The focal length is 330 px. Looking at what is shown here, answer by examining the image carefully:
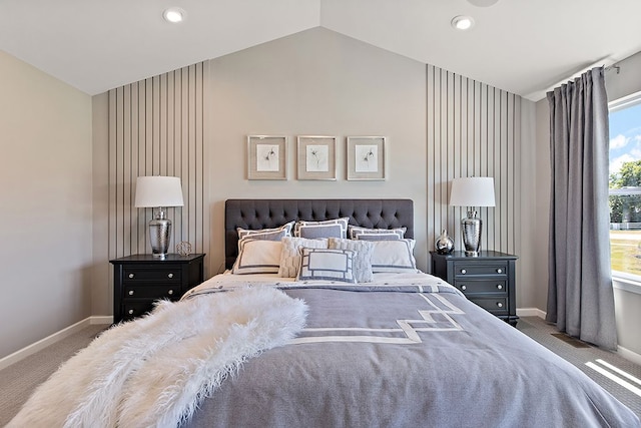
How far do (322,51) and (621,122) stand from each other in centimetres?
286

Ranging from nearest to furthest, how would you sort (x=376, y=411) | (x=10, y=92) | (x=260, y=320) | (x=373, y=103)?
(x=376, y=411) < (x=260, y=320) < (x=10, y=92) < (x=373, y=103)

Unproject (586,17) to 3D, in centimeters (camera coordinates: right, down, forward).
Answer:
(197, -145, 248)

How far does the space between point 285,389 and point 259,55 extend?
136 inches

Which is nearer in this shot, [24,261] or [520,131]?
[24,261]

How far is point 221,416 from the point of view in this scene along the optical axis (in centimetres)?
108

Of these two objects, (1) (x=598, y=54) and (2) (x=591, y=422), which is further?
(1) (x=598, y=54)

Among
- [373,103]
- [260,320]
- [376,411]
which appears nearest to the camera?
[376,411]

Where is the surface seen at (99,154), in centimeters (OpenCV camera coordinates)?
(-237, -63, 359)

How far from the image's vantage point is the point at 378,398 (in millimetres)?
1114

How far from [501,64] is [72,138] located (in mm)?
4275

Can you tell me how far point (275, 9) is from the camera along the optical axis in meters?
3.13

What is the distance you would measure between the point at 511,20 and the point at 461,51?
586 millimetres

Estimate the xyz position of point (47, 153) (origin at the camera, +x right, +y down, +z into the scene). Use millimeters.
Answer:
(-2453, -540, 3010)

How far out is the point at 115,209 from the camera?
11.8 ft

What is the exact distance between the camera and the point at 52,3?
2385mm

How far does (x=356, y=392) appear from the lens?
112cm

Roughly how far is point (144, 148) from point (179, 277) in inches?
58.7

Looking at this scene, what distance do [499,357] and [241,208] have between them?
9.17 feet

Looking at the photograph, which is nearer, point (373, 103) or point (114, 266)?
point (114, 266)

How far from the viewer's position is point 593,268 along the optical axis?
9.30 feet

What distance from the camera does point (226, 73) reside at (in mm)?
3633

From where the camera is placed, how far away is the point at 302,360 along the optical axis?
1222 millimetres
